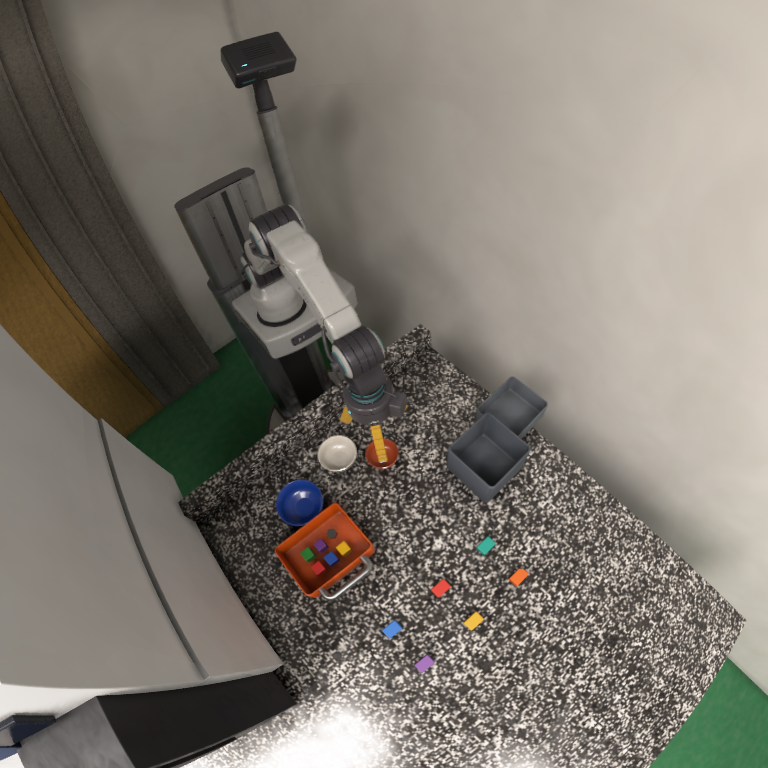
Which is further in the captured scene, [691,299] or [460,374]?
[460,374]

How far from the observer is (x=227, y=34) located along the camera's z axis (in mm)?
1161

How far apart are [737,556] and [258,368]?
72.03 inches

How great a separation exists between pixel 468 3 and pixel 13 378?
3.602 ft

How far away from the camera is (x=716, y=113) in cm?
34.5

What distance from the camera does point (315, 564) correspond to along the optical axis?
67.7 centimetres

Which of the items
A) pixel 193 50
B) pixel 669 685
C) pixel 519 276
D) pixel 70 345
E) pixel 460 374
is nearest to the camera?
pixel 669 685

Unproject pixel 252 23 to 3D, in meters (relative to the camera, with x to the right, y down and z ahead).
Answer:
(-0.561, -1.539, 1.051)

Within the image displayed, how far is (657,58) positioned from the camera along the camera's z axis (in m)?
0.360

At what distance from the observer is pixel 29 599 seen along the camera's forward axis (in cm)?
19.1

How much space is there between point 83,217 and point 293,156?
1019mm

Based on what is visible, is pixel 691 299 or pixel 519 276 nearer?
pixel 691 299

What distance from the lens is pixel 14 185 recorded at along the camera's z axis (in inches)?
34.36

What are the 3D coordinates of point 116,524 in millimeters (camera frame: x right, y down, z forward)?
(-392, 206, 441)

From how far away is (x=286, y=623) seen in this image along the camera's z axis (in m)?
0.632

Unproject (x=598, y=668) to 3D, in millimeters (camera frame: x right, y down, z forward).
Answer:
(406, 538, 504)

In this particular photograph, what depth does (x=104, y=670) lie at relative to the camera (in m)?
0.215

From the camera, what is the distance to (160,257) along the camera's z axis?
1721mm

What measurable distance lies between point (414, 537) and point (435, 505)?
7.9 centimetres

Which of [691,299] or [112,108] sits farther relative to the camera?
[112,108]

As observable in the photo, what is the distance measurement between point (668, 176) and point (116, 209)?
1927 mm

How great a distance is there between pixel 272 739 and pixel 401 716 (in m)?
0.257

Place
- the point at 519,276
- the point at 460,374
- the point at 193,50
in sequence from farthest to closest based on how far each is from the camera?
the point at 193,50
the point at 519,276
the point at 460,374
